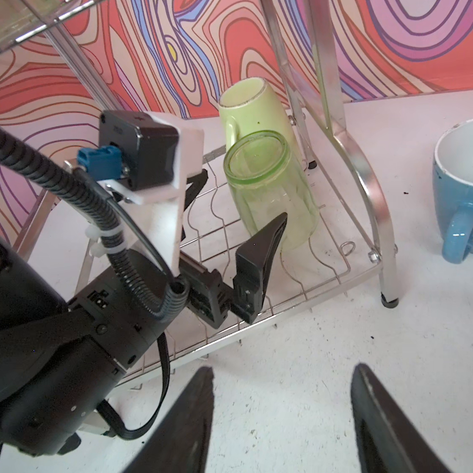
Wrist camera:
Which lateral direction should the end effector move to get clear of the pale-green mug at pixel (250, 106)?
right

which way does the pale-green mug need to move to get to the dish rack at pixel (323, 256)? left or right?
right

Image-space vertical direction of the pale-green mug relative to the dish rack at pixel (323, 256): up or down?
up

